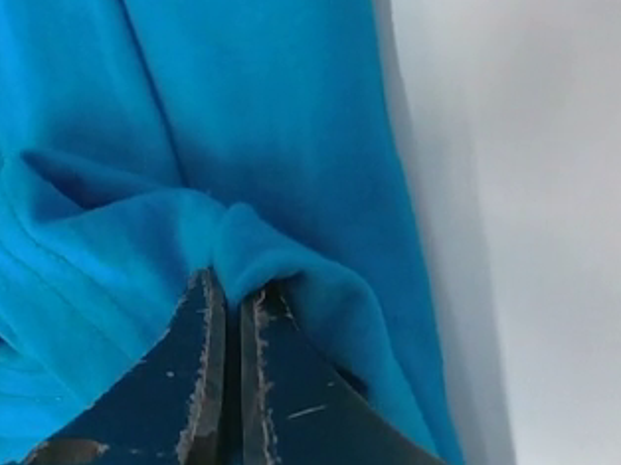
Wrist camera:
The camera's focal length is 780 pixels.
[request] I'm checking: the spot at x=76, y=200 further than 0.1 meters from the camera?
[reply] Yep
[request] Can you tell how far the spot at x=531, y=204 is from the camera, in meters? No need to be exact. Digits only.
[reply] 0.15
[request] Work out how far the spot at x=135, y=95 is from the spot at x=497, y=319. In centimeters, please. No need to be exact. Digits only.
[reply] 10
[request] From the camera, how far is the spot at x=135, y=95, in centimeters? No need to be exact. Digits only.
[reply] 18
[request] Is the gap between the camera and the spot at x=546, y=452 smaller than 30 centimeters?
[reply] Yep
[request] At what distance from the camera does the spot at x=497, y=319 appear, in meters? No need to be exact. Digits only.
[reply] 0.16
